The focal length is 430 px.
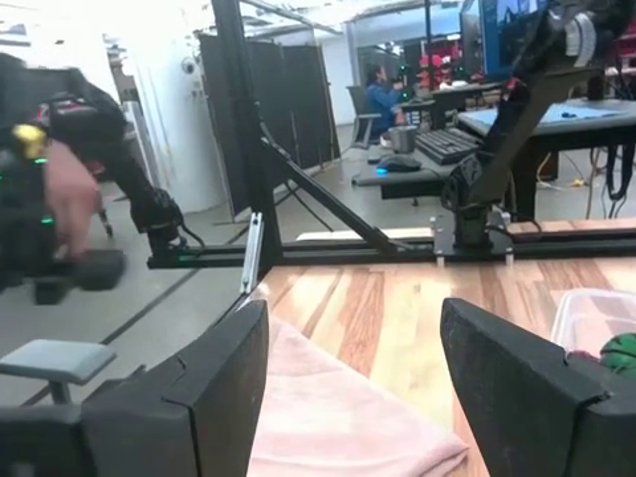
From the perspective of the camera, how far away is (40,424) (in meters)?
0.04

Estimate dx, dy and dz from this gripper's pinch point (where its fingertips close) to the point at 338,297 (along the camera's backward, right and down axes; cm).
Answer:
(-55.4, 2.2, 7.2)

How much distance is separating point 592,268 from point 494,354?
667 millimetres

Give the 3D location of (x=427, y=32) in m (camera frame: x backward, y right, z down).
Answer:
(-4.819, 1.225, -2.308)

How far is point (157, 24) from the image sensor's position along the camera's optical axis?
406.1 cm

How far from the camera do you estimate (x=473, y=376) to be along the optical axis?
0.09 metres

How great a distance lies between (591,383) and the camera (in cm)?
6.4

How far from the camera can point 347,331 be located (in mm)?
570

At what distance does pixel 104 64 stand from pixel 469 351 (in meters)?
5.39

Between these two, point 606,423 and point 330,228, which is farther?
point 330,228

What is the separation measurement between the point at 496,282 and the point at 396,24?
494.9 centimetres

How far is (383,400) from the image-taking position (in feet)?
1.38

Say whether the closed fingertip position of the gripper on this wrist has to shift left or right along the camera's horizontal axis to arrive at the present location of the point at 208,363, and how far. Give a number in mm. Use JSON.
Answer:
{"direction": "left", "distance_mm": 28}

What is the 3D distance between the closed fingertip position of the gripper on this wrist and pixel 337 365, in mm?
399

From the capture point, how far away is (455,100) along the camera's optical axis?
3.24 meters

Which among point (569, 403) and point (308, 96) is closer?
point (569, 403)

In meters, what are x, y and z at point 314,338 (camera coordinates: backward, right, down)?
(-0.564, -0.004, 0.131)

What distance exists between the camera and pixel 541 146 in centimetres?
99.8

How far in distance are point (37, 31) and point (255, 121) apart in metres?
5.03

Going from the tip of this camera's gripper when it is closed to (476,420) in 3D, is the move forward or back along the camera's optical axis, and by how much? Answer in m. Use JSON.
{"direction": "back", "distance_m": 0.020}

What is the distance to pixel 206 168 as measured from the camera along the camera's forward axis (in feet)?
14.68

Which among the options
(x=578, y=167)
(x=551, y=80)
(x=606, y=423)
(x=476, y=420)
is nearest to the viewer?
(x=606, y=423)

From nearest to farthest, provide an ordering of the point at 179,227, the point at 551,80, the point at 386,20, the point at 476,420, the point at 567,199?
the point at 476,420
the point at 551,80
the point at 179,227
the point at 567,199
the point at 386,20

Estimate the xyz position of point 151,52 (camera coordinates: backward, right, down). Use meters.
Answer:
(-4.069, -1.581, -1.770)

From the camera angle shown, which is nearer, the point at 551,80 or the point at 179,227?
the point at 551,80

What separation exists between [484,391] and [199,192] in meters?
4.63

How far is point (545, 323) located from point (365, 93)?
4.54m
